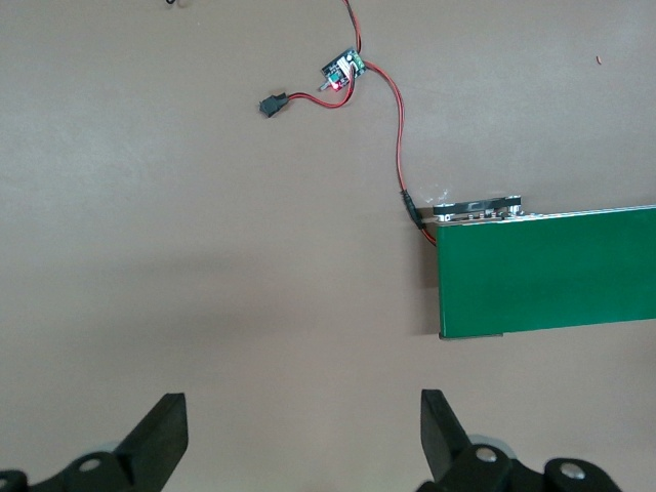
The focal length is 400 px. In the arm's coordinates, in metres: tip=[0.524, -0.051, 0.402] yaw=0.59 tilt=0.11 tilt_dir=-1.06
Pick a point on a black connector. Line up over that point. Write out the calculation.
Black connector: at (272, 105)
Spot straight below the gripper: (326, 237)
Offset right in the picture ≈ -0.068 m
Offset up in the picture ≈ 0.179 m
Picture right, in the arm's axes = (cos(yaw), sin(yaw)) = (cos(0.59), sin(0.59)) = (0.831, 0.556)
Picture up, in the arm's axes = (-sin(yaw), cos(yaw)) = (-0.556, 0.831)
Move = offset right · picture right + offset up · picture up = -0.068 · (0.831, 0.556) + 0.179 · (-0.556, 0.831) = (-0.156, 0.111) m
New position = tip + move = (0.524, -0.051) + (-0.156, 0.111) = (0.368, 0.060) m
Distance to move = √((-0.156)² + 0.111²) = 0.191 m
Lined up already (within 0.02 m)? 0.191 ≥ 0.02, so no
